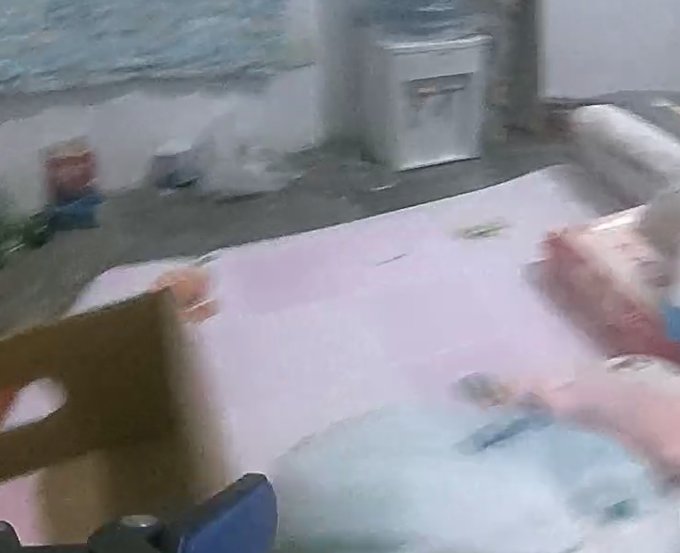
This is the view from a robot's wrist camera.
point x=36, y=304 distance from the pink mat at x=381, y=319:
1.21 m
